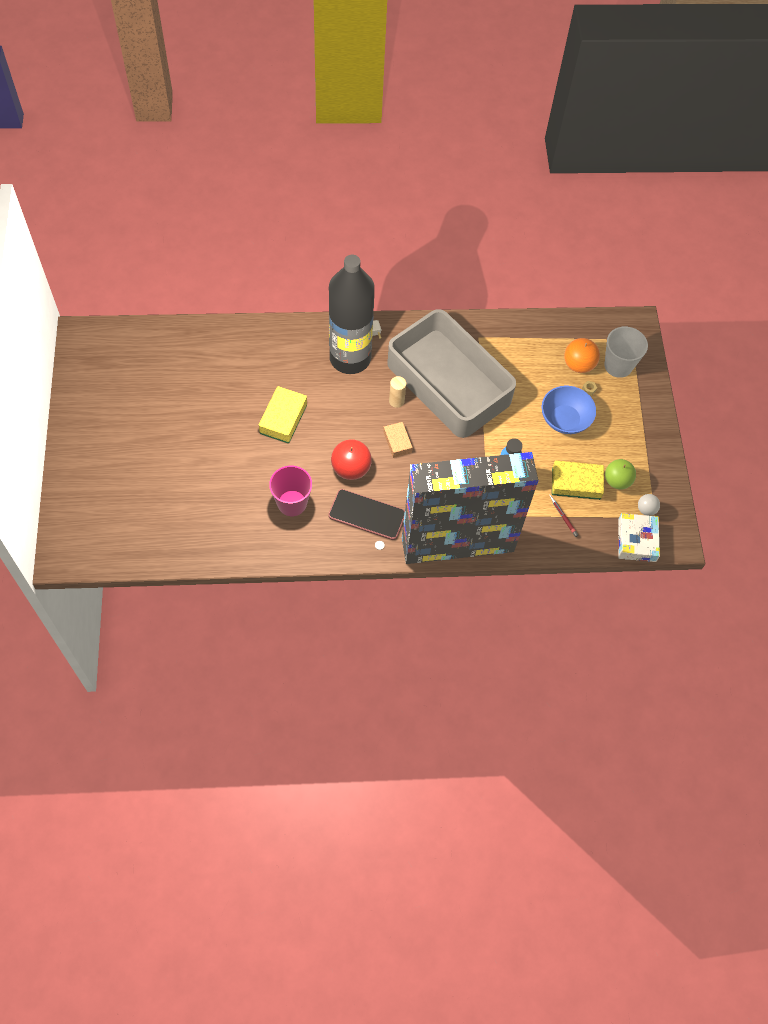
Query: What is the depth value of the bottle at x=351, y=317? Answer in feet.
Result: 7.1 ft
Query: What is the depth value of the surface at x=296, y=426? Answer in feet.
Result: 7.5 ft
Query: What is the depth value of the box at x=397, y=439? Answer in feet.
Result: 7.4 ft
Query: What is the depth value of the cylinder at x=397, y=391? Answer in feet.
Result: 7.4 ft
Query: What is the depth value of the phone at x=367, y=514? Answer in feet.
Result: 7.2 ft
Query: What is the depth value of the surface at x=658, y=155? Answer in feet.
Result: 11.1 ft
